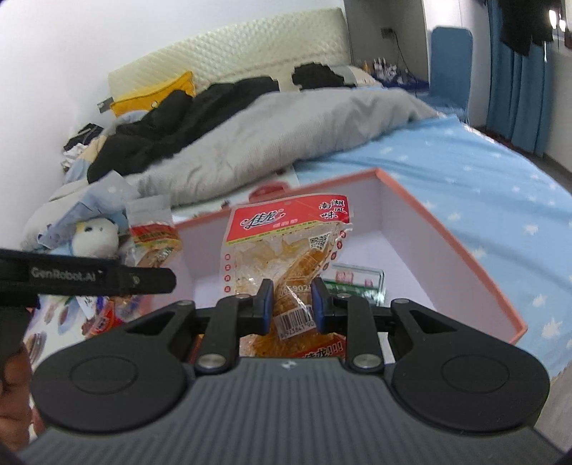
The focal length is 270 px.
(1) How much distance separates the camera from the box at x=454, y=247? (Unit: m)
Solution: About 0.232 metres.
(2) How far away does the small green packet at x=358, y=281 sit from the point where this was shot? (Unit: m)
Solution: About 0.328 metres.
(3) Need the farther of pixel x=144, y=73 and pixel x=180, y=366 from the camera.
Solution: Pixel x=144, y=73.
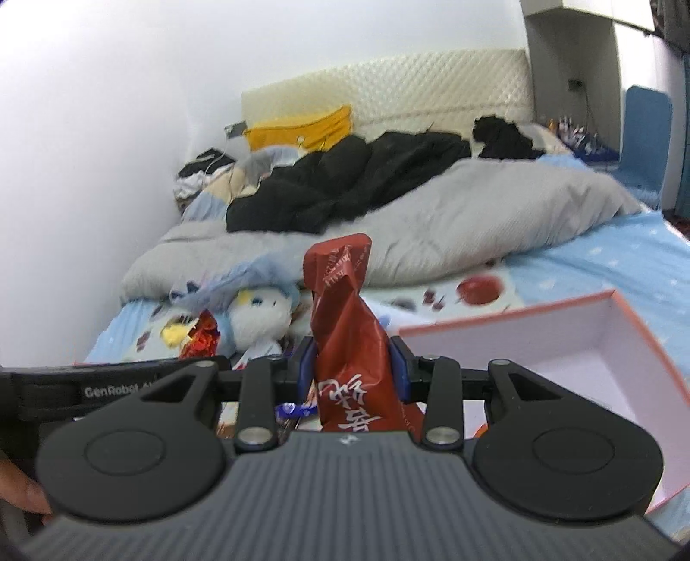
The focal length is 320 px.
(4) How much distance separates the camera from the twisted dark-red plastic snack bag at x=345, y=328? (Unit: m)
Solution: About 0.127 metres.
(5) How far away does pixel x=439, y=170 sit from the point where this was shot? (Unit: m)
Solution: About 0.855 metres.
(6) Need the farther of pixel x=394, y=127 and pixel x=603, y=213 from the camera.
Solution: Pixel x=394, y=127.
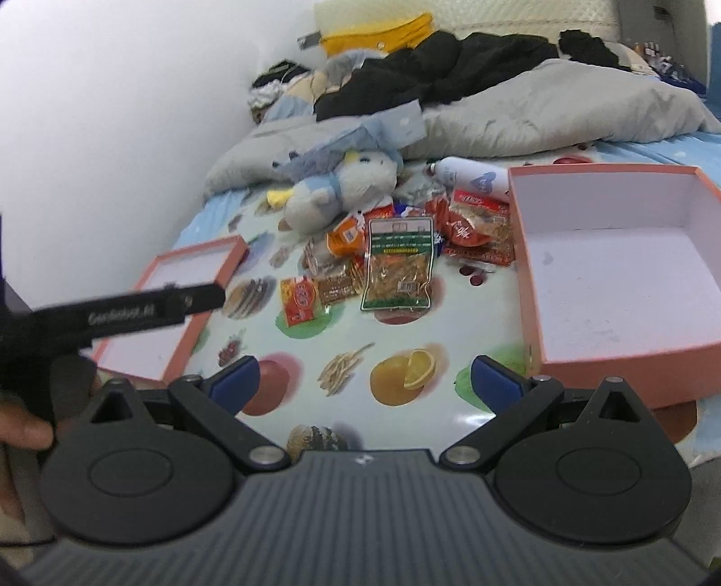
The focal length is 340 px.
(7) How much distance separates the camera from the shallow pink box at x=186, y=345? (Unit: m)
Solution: About 0.492 metres.
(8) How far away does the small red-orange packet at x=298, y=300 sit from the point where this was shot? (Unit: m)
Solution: About 0.506 metres.
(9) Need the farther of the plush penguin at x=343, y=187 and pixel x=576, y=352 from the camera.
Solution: The plush penguin at x=343, y=187.
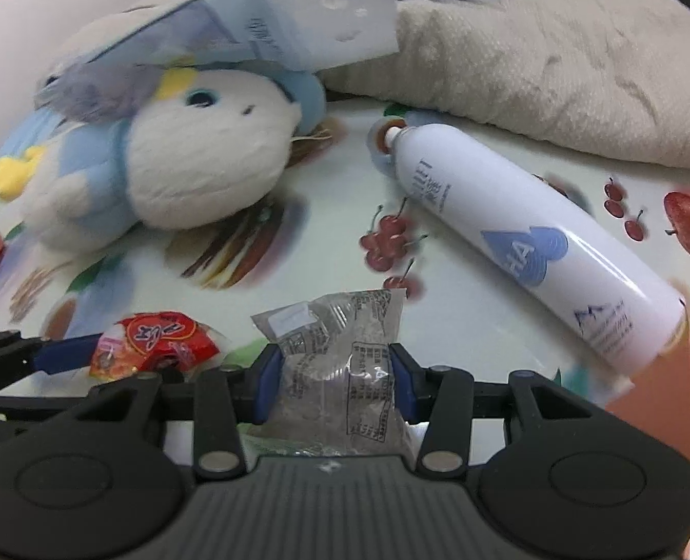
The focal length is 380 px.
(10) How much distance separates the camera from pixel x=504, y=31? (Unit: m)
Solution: About 0.268 metres.
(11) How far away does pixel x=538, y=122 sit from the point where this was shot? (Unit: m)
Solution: About 0.271 metres.
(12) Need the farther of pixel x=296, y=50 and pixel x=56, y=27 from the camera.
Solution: Pixel x=56, y=27.
